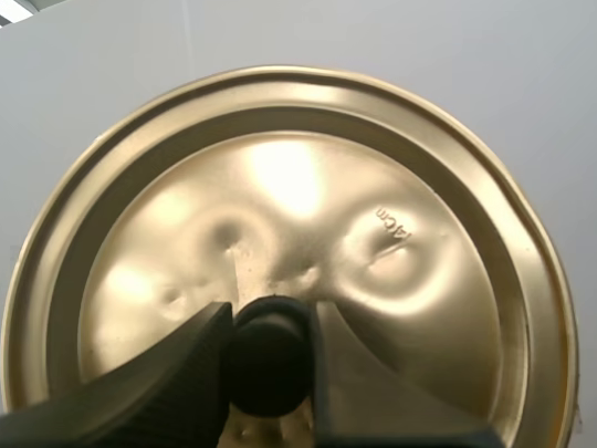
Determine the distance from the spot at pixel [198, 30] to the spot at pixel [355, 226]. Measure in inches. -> 9.8 in
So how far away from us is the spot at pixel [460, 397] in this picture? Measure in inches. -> It's about 5.2 in away.
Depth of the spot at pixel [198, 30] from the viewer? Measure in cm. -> Around 31.8 cm.
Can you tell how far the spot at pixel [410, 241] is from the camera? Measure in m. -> Looks like 0.136 m.
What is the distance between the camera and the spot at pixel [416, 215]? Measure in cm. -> Depth: 13.7 cm.
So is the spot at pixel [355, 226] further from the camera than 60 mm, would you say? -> yep
